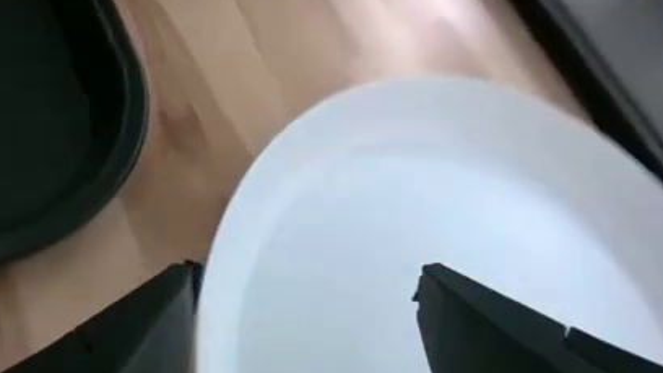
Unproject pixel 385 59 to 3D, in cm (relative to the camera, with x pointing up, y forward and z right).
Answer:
(6.5, 28.0, 2.7)

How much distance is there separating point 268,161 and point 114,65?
0.238 ft

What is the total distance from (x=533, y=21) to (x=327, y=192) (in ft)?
0.623

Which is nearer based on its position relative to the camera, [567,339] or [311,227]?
[567,339]

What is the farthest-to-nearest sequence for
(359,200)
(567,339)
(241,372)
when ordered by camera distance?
1. (359,200)
2. (241,372)
3. (567,339)

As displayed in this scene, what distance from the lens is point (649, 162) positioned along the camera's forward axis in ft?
0.973

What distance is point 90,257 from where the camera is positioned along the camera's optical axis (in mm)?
180

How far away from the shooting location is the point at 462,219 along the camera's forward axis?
0.802 ft

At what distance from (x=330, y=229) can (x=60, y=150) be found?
0.111m

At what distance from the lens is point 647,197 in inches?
10.53

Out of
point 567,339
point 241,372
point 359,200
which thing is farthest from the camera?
point 359,200

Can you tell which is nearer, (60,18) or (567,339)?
(567,339)

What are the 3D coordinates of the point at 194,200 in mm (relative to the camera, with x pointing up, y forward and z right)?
(-5, 206, -55)

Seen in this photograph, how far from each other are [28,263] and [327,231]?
113mm

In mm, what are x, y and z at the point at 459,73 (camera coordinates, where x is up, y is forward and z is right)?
(60, 293, 66)

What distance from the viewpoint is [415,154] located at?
250 mm

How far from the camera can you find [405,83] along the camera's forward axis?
0.832 feet

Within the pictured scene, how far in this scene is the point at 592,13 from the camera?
1773mm

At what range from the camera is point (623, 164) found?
0.269 meters

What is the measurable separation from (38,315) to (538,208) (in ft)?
0.722

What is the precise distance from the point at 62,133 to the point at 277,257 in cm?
9.6

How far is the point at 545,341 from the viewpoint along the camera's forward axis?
76mm

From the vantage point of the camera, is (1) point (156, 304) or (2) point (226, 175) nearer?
(1) point (156, 304)
